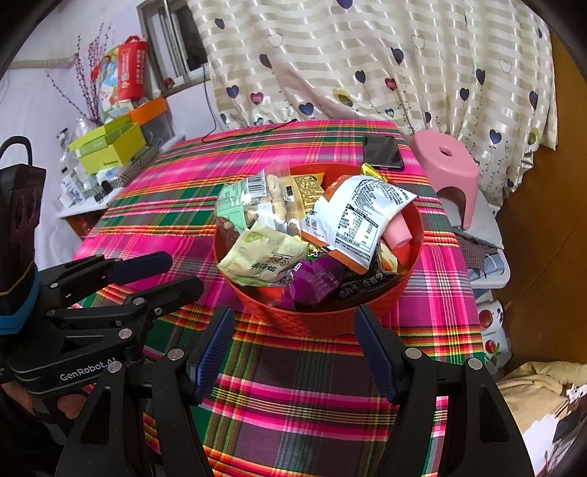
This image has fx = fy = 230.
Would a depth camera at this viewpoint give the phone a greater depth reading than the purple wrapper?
Yes.
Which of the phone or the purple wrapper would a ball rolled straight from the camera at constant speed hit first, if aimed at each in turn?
The purple wrapper.
